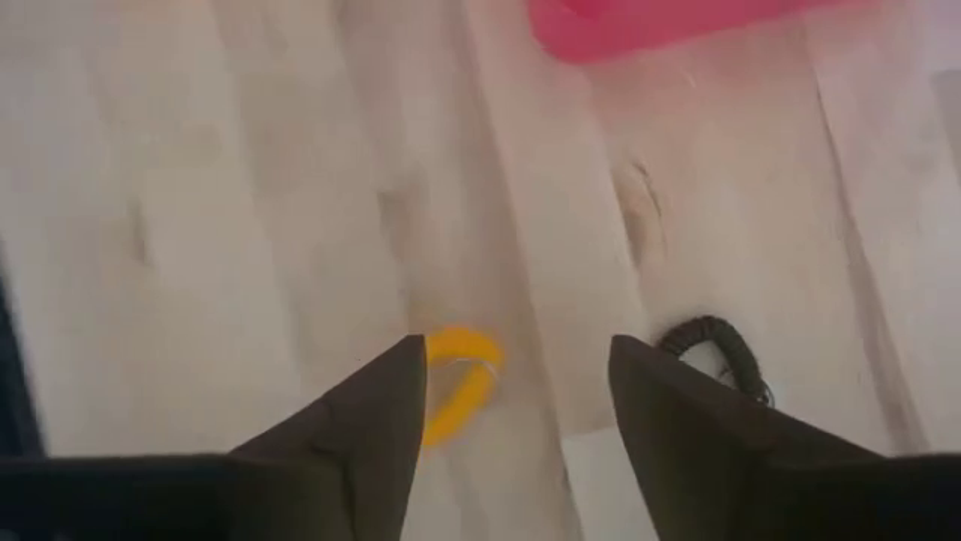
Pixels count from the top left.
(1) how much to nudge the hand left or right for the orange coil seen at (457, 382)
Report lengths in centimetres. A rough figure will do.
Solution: The horizontal offset in the image from the tool tip to the orange coil seen at (457, 382) is 2 cm left.
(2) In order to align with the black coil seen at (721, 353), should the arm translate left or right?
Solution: Horizontally, the black coil seen at (721, 353) is offset from the gripper to the right.
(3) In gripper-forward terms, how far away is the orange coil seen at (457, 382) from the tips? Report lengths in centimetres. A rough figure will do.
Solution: The forward offset of the orange coil seen at (457, 382) from the gripper's fingertips along the gripper's axis is 7 cm.
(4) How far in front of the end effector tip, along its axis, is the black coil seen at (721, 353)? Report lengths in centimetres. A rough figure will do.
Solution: Counting only the direction the gripper points, the black coil seen at (721, 353) is ahead of the jaw tips by 7 cm.
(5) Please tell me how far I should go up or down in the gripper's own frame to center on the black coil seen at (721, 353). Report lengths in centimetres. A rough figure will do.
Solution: The gripper's vertical error to the black coil seen at (721, 353), expressed in its own frame, is 4 cm down.
